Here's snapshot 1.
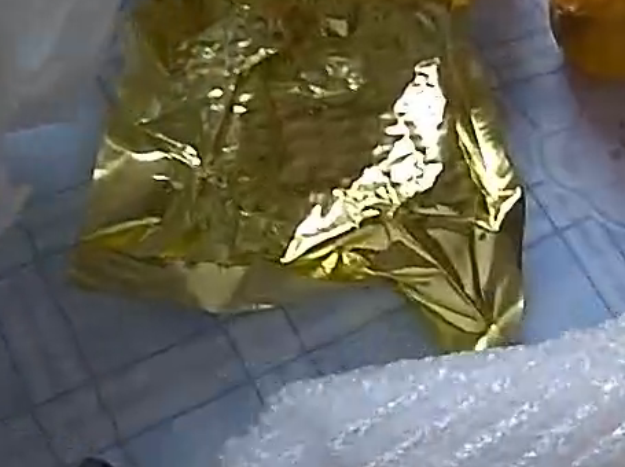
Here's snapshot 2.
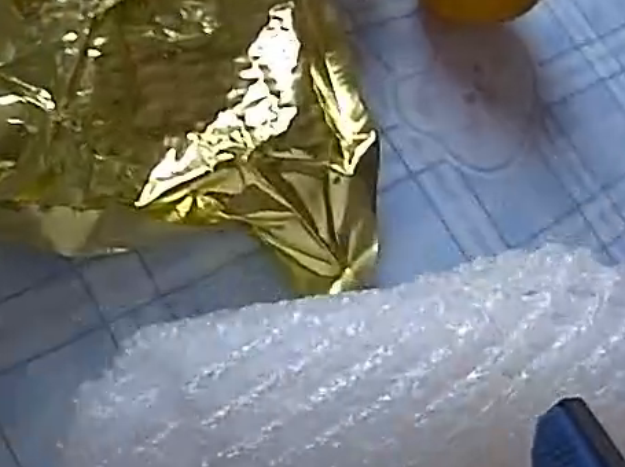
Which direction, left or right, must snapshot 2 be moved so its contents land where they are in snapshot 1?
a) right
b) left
a
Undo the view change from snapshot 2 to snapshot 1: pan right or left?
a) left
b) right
b
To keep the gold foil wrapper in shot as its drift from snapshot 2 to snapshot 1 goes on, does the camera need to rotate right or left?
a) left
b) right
b
